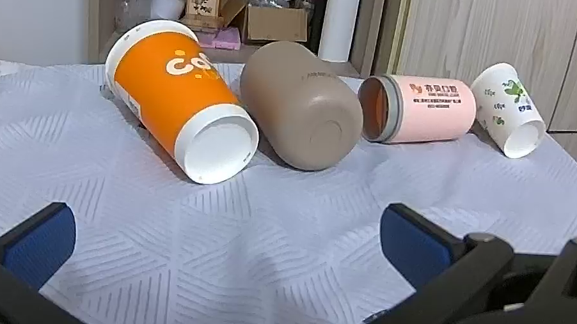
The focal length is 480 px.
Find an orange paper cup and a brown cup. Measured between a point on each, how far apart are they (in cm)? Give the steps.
Orange paper cup: pixel (158, 69), depth: about 35.8 cm
Brown cup: pixel (307, 112), depth: about 33.5 cm
Difference across the image: about 11.3 cm
Depth difference = 35.8 - 33.5 = 2.3 cm
Distance = sqrt(difference across the image^2 + depth difference^2) = sqrt(11.3^2 + 2.3^2) = 11.5 cm
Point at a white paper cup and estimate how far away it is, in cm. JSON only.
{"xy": [506, 112], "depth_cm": 40.7}
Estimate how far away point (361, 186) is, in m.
0.350
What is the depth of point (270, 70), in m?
0.380
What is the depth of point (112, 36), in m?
0.848
